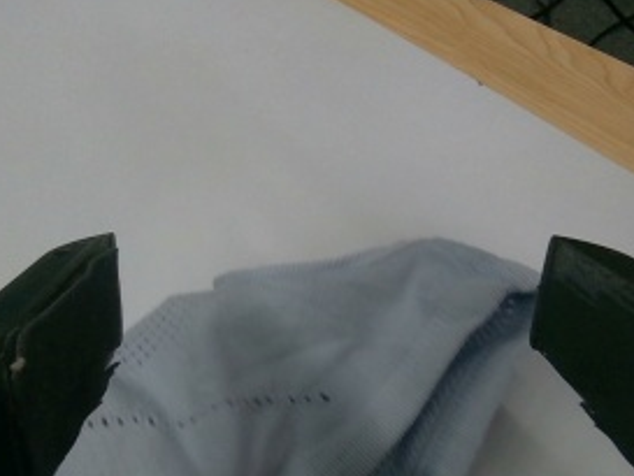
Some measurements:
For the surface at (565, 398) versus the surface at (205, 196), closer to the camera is the surface at (565, 398).
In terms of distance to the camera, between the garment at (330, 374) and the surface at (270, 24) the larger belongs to the surface at (270, 24).
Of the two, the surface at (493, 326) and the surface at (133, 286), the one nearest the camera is the surface at (493, 326).
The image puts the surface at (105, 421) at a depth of 17.0cm.
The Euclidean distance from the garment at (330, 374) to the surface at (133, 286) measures 10.3cm.
